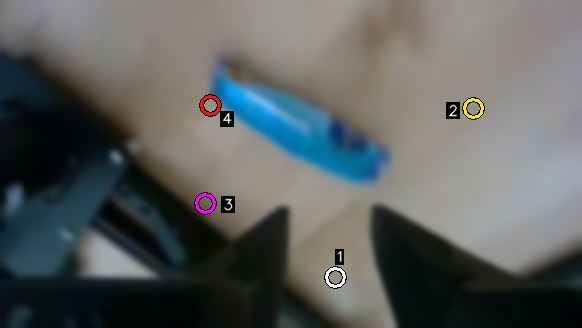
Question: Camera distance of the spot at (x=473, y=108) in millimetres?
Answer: Roughly 197mm.

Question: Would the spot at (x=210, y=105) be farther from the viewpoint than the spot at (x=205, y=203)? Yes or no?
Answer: No

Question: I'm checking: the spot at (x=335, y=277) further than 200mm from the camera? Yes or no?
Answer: Yes

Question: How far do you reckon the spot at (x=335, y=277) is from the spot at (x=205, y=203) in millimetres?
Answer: Approximately 136mm.

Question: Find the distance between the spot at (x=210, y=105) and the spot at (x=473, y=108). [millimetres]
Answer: My estimate is 185mm.

